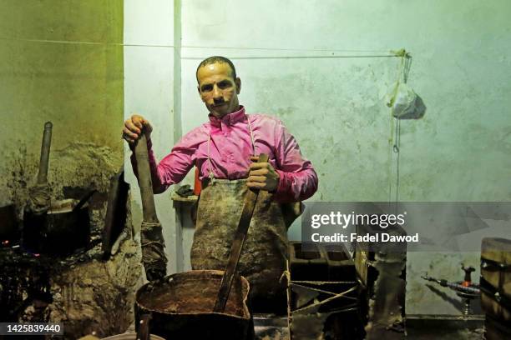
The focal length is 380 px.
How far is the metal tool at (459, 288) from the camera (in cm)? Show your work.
Edge pixels: (425, 273), (470, 313)
True span across the view: about 23.6 cm
Span in the image = sqrt((470 - 425)^2 + (313 - 273)^2) = 60 px
Distance from the camera = focal length * true span / span in the image = 380 * 23.6 / 60 = 149.5 cm
